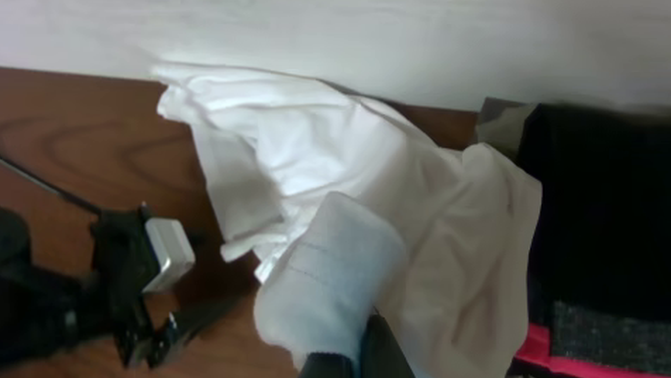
Q: The white wall @ <361, 4> is how far from the camera in millimeters? No need to be exact.
A: About 385 mm
Q: the shirt @ <656, 244> or the spot at <660, 71> nearer to camera
A: The shirt @ <656, 244>
Q: Looking at this photo, what's the depth of the spot at <666, 151> in millimeters? No need to be exact.
A: About 340 mm
Q: From this vantage point, how far off is the spot at <542, 43> in millimeters? No need to be exact.
A: About 376 mm
Q: I'd like to know which is nearer the camera: the spot at <544, 295> or the spot at <623, 64>.
A: The spot at <544, 295>
Q: Could you work out the distance between the white wall @ <361, 4> and the spot at <48, 191> in millimeters? No need to be exact.
A: About 427 mm
